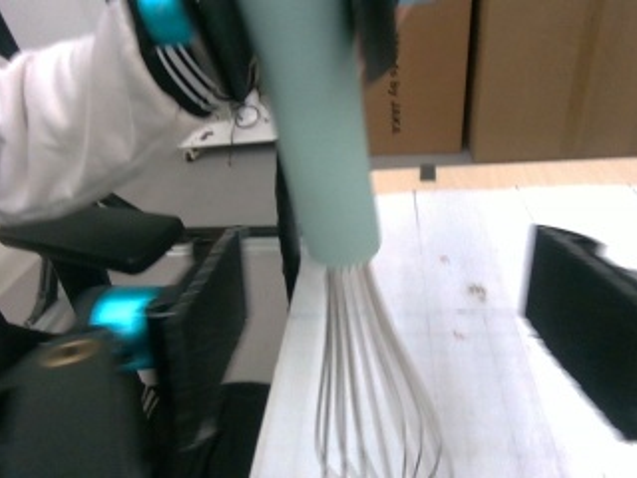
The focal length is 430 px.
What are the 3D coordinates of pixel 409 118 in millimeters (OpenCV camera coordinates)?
(485, -642, 2280)

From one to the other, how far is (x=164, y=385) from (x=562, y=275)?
8.0 centimetres

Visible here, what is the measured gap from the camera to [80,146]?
33.0cm

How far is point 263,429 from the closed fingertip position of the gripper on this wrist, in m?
0.237

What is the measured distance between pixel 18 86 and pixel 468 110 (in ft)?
7.507

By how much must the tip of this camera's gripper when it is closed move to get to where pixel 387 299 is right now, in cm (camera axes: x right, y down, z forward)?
(4.8, 4.9, 28.3)

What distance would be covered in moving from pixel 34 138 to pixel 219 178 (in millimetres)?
2017

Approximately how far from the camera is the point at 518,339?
337 mm

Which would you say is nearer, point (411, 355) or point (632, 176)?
point (411, 355)

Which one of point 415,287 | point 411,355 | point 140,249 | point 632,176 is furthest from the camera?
point 632,176

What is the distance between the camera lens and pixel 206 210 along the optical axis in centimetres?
205.1

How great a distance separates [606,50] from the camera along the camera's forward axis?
185.9 centimetres

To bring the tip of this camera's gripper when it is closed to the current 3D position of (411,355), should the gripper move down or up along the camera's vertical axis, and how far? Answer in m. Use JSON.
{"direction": "down", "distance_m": 0.086}

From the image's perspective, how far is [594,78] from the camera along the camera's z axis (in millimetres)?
1937

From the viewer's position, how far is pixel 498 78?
2.013m

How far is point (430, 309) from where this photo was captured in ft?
1.235

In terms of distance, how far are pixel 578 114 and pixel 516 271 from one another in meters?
2.076

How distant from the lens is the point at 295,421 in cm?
30.7

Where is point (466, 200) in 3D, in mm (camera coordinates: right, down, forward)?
(183, -48, 524)

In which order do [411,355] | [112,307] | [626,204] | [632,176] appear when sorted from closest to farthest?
1. [112,307]
2. [411,355]
3. [626,204]
4. [632,176]

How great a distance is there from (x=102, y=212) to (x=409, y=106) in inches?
78.70

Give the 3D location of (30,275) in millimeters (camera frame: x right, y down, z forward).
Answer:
(-1210, 155, 1883)

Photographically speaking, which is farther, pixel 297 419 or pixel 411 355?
pixel 411 355

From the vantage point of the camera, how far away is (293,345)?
1.198 feet

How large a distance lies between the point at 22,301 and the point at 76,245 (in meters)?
1.593

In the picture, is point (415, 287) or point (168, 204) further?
point (168, 204)

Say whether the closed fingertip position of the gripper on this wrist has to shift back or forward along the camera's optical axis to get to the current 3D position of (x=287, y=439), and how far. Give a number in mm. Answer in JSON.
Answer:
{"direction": "forward", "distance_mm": 185}
